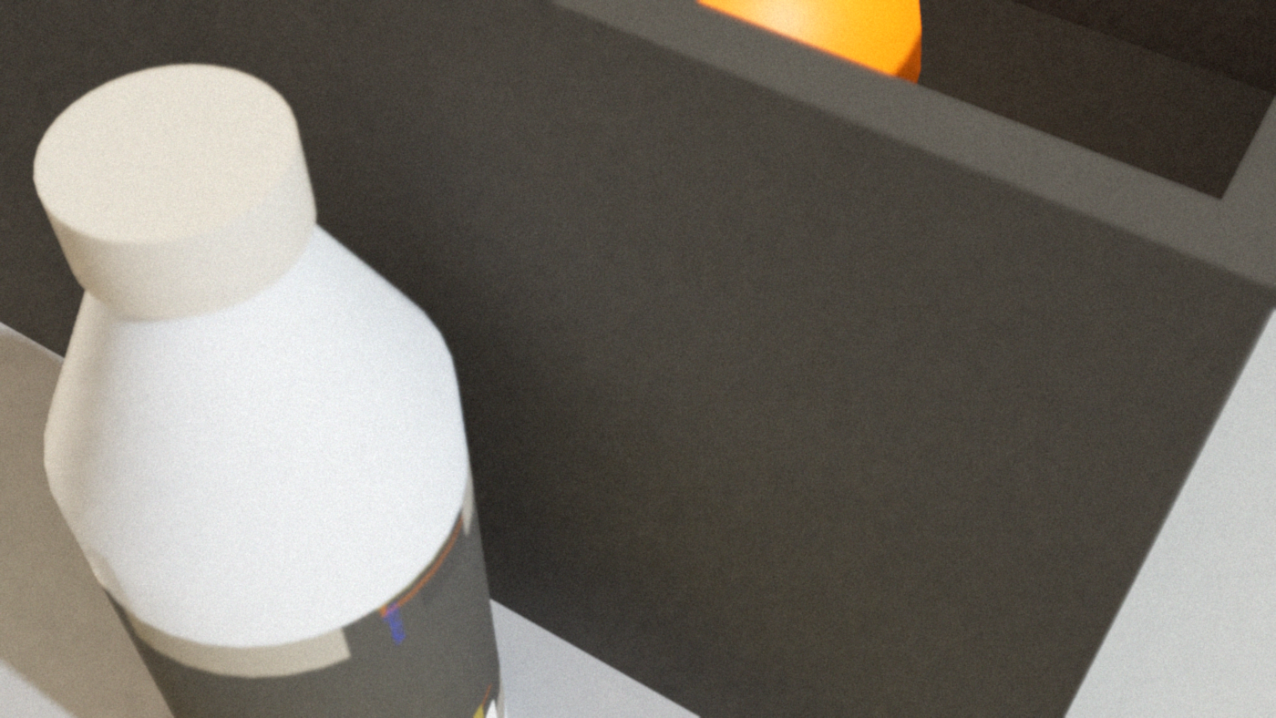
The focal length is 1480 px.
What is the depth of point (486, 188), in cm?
21.8
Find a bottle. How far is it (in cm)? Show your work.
Pixel: (255, 422)
Opposite edges: (45, 436), (454, 374)
Span in pixels = √((454 − 45)² + (436 − 374)²) = 414 px
Actual span ≈ 5.6 cm
Depth = focal length × actual span ÷ span in pixels = 1480 × 5.6 ÷ 414 = 20.0 cm
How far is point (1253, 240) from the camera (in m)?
0.158
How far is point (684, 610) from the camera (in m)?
0.277
